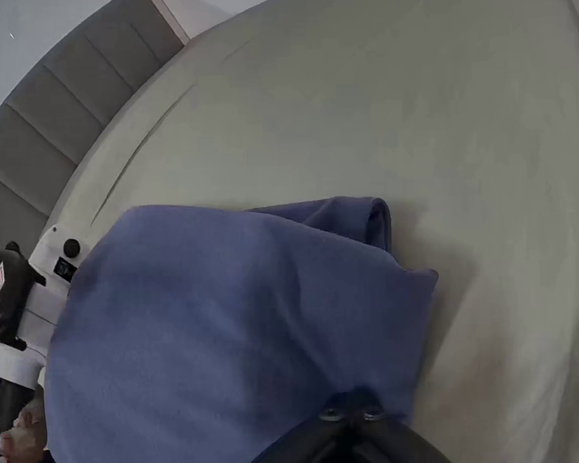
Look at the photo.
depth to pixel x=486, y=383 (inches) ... 2.8
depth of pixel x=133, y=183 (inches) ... 12.0
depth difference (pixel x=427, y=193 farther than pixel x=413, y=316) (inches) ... 1.2
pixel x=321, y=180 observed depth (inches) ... 6.3
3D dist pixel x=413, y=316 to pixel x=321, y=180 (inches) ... 3.7
